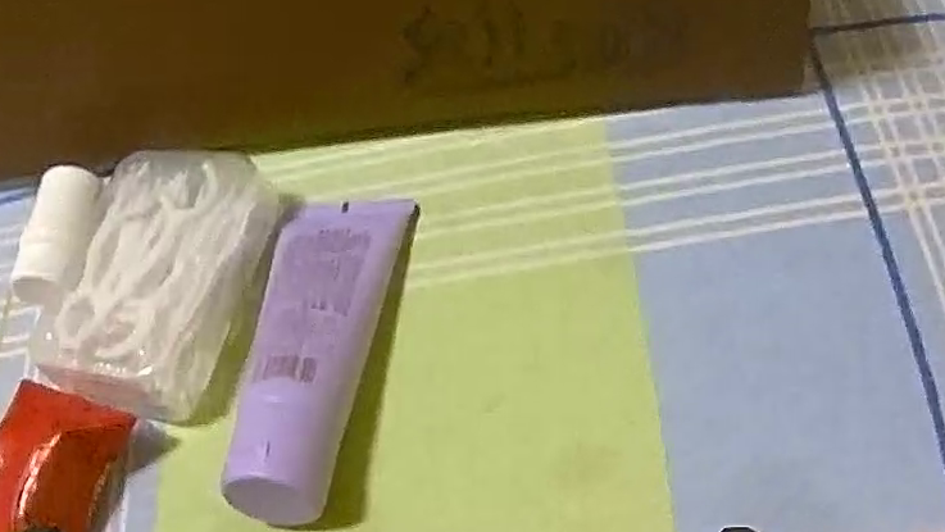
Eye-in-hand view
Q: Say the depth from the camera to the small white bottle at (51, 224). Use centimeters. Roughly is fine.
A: Maybe 32cm.
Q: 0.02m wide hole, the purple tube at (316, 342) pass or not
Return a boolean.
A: False
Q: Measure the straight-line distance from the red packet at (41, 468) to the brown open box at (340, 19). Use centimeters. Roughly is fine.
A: It's about 16cm.
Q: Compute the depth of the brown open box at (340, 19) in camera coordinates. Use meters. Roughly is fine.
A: Close to 0.28m.
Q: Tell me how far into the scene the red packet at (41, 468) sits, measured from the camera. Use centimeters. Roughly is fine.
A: 26cm.
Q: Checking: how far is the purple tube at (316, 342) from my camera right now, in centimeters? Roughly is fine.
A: 27cm from the camera.
